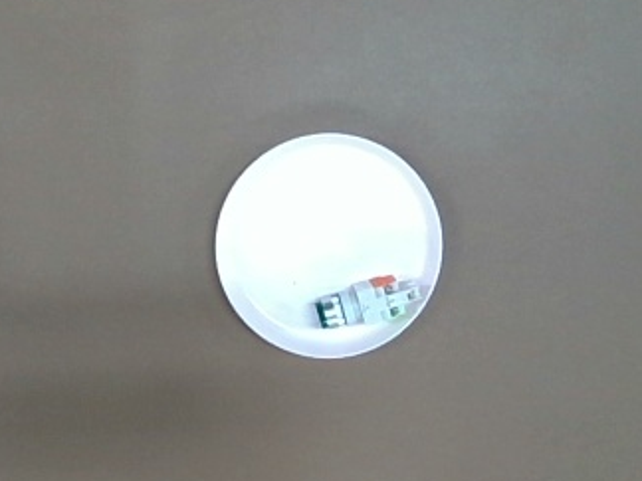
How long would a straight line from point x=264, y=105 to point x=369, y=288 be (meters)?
Somewhere around 0.173 m.
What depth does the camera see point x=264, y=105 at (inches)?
Close to 25.0 in.
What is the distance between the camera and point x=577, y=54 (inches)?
Estimated at 25.4 in.
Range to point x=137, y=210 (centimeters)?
Roughly 63.8 cm from the viewpoint.
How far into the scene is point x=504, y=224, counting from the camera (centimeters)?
Around 65.5 cm.
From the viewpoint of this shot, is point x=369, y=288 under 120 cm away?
yes
